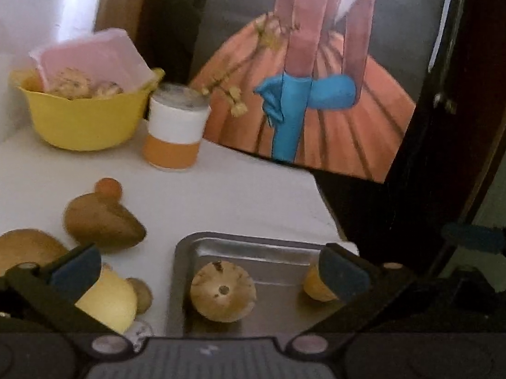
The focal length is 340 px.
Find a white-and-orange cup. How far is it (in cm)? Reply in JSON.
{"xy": [179, 112], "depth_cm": 43.6}
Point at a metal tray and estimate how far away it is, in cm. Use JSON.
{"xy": [285, 311], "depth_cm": 27.7}
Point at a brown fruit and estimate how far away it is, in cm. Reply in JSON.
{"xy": [97, 220], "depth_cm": 27.5}
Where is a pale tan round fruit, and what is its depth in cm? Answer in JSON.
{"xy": [223, 290], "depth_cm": 24.3}
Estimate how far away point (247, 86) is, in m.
0.791
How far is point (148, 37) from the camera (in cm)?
67.5
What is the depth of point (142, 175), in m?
0.447
